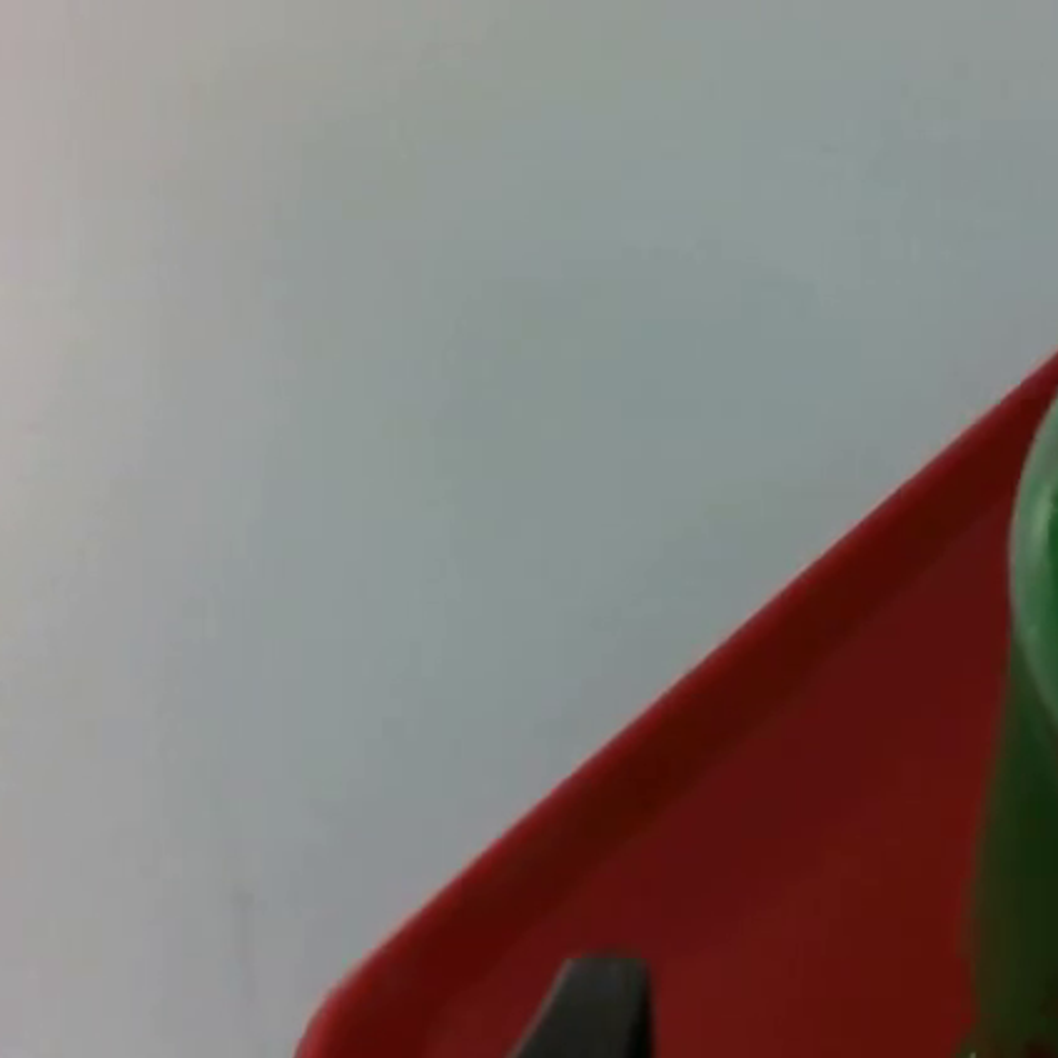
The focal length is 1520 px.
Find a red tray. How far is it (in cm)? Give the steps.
Position in the image: (764, 842)
Endpoints: (662, 700), (958, 1038)
Size in pixels = √((958 − 662)² + (1038 − 700)²) = 449 px
Actual size ≈ 7.6 cm
Distance = focal length × actual size / size in pixels = 1520 × 7.6 / 449 = 25.7 cm
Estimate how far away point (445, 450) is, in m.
0.331
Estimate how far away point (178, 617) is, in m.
0.311
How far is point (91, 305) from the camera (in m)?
0.367
